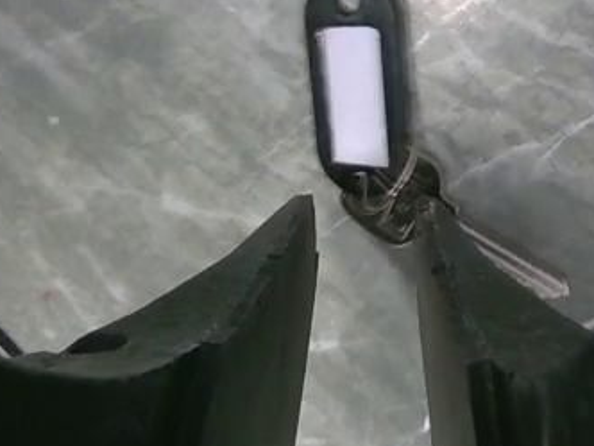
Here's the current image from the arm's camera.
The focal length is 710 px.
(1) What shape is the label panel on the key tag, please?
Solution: The label panel is a rectangle.
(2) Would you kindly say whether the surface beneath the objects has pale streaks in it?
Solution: Yes, the surface has pale streaks running through it.
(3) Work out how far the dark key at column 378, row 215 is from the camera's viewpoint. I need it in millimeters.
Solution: 157mm
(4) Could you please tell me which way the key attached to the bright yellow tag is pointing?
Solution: The tag is actually black rather than yellow, and its key points toward the lower right.
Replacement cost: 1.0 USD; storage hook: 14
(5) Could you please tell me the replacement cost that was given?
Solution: The replacement cost given is 1.0 USD.
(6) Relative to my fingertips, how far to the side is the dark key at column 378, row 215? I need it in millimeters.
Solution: 3mm to the right
